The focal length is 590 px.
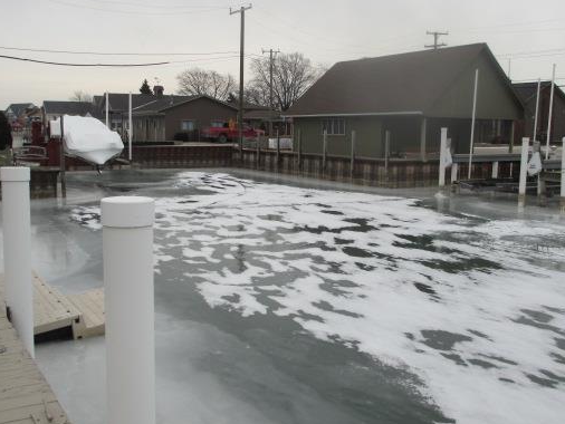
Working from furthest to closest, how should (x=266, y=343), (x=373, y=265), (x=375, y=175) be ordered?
(x=375, y=175) → (x=373, y=265) → (x=266, y=343)

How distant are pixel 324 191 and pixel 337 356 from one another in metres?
15.6

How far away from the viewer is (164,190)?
68.3 feet

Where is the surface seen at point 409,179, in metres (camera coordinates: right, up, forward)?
(4.83, 1.26, 22.67)

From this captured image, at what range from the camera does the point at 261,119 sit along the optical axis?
221 ft

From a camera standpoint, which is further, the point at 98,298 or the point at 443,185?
the point at 443,185

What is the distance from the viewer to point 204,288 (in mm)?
8088

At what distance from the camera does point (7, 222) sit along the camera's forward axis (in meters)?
4.36

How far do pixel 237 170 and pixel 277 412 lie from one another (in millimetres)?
27379

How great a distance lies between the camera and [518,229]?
1340 centimetres

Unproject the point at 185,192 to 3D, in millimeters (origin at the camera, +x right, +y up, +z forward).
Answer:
(-3279, 665, 20159)

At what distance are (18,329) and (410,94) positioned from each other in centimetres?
2334

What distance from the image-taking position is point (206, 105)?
56.3m

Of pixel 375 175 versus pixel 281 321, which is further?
pixel 375 175

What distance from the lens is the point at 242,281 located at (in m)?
8.48

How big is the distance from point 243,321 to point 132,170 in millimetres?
25109

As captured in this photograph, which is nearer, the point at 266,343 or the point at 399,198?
the point at 266,343

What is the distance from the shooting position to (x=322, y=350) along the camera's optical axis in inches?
232

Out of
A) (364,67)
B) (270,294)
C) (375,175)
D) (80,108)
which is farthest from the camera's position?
(80,108)

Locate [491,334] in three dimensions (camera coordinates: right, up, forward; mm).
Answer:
(2261, -1320, 6442)

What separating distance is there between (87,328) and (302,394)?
240 cm

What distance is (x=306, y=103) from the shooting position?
31.9 metres

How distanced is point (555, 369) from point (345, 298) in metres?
2.81
